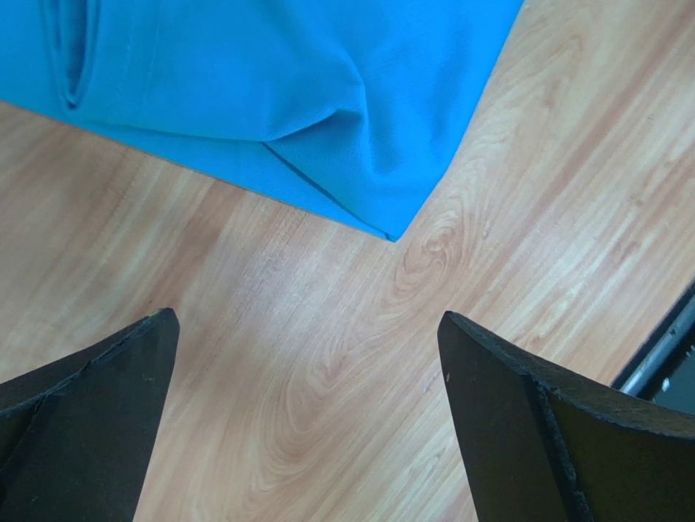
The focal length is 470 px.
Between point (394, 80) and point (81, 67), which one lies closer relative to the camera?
point (81, 67)

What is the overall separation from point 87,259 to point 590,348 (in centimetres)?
27.9

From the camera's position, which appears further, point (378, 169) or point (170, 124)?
point (378, 169)

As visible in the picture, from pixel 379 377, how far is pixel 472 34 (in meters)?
0.166

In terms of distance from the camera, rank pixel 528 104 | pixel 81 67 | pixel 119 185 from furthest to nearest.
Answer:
pixel 528 104 → pixel 119 185 → pixel 81 67

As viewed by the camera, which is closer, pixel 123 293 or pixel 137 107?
pixel 137 107

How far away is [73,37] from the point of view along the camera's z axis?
15.5cm

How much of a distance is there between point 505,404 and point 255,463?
178 millimetres

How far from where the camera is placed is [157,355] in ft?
0.411

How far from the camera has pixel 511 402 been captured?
99 mm

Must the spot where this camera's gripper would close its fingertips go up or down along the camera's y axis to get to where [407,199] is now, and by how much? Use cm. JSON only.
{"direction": "up", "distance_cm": 4.7}

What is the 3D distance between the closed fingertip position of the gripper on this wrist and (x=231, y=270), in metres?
0.070

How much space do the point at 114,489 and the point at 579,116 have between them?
9.77 inches

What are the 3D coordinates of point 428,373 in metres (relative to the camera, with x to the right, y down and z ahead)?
(0.043, 0.061, 0.258)

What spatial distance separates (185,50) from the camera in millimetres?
168

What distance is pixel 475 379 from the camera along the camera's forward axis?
118 mm

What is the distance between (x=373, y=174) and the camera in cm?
19.0

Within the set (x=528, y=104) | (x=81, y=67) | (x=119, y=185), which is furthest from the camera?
(x=528, y=104)

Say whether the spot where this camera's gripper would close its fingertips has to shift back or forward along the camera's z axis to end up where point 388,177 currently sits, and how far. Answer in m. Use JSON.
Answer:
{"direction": "forward", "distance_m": 0.045}

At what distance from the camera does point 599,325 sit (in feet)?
0.946

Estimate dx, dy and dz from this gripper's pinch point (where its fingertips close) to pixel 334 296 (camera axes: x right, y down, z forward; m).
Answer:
(0.006, -0.004, 0.077)

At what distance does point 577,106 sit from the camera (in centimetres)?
23.7

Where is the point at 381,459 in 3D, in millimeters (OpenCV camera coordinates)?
(19, 112, 267)

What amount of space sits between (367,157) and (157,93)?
83mm

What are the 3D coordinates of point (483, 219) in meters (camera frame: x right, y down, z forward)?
(0.067, -0.021, 0.240)

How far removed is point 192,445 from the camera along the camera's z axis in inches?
8.86

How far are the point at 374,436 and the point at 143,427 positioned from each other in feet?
0.553
